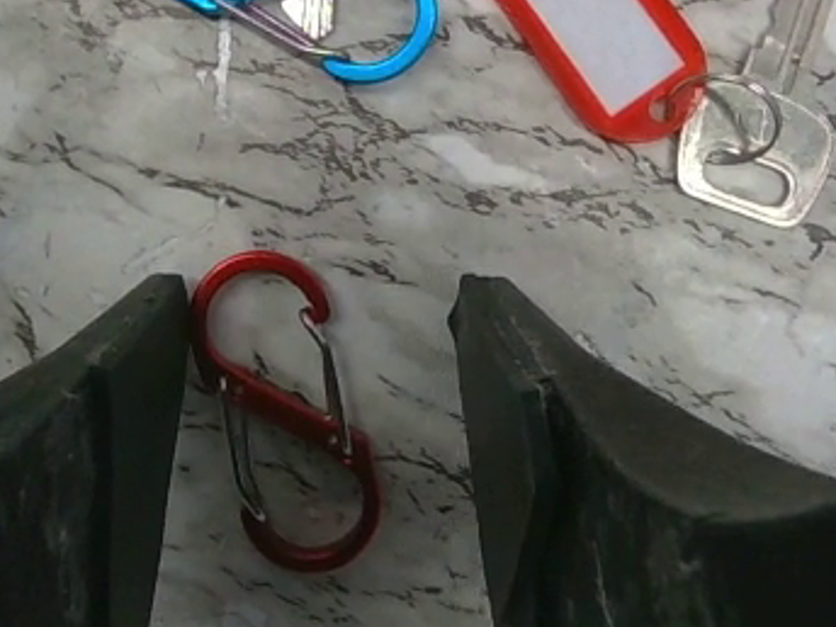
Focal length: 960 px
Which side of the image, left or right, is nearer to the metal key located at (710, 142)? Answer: right
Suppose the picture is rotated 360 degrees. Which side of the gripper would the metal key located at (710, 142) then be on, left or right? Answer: right
